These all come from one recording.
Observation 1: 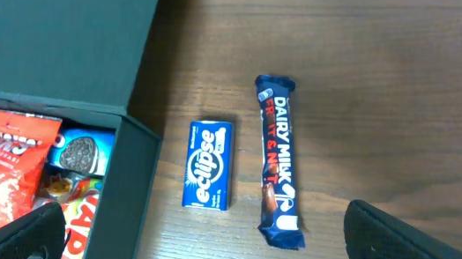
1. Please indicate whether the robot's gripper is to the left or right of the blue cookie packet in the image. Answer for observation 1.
right
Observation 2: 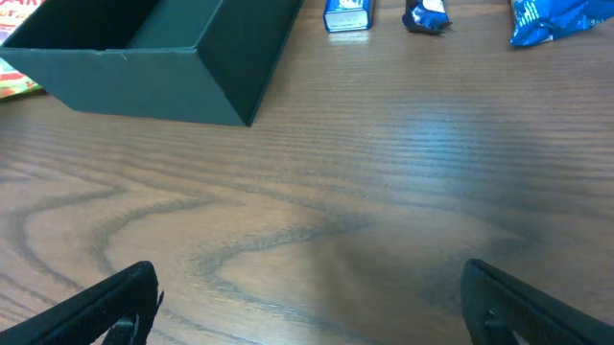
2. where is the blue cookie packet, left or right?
right
